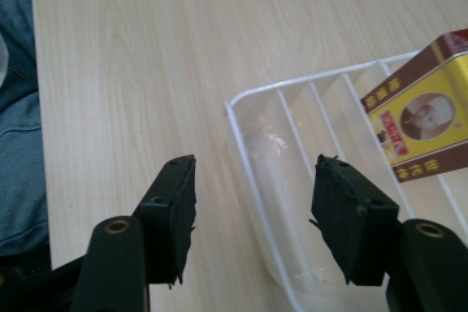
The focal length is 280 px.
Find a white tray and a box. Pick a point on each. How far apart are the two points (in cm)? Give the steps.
White tray: at (325, 120), depth ≈ 19.8 cm
Box: at (433, 107), depth ≈ 13.8 cm
Difference across the image ≈ 3.3 cm
Depth difference = 19.8 - 13.8 = 6.0 cm
Distance = √(difference across the image² + depth difference²) = √(3.3² + 6.0²) = 6.8 cm
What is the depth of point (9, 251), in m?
0.30
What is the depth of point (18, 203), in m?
0.30
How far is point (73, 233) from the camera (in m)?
0.20
